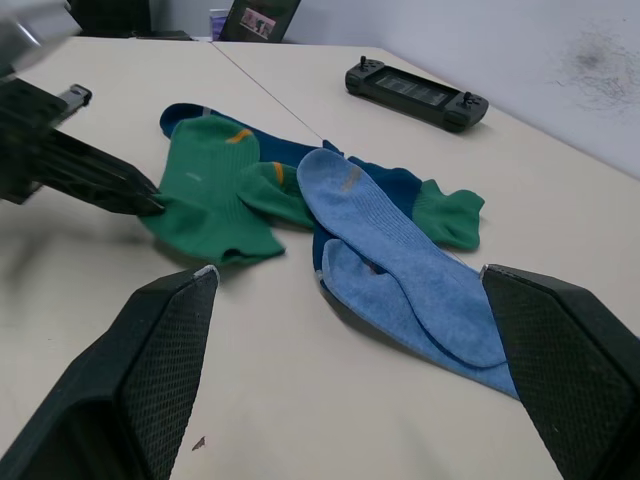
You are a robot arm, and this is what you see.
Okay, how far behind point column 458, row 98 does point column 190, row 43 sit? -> ~108 mm.
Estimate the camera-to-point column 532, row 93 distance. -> ~638 mm.
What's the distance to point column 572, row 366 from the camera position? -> ~68 mm.
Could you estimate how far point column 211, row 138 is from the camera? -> ~383 mm.
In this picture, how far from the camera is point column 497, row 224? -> ~378 mm.
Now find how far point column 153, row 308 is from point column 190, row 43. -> ~714 mm.
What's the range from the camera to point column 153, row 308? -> ~71 mm.
